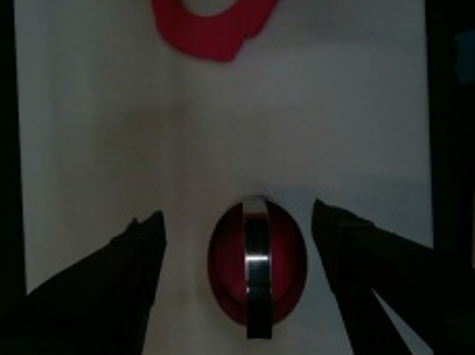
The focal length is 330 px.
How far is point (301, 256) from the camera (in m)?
0.18
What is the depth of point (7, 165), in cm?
20.6
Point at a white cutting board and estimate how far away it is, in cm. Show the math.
Position in the image: (330, 102)
Edge pixels: (23, 147), (427, 134)
Span in the image = √((427 − 23)² + (147 − 134)²) = 404 px
Actual span ≈ 24.6 cm
Depth = focal length × actual span / span in the image = 330 × 24.6 / 404 = 20.1 cm
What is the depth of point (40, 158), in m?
0.20
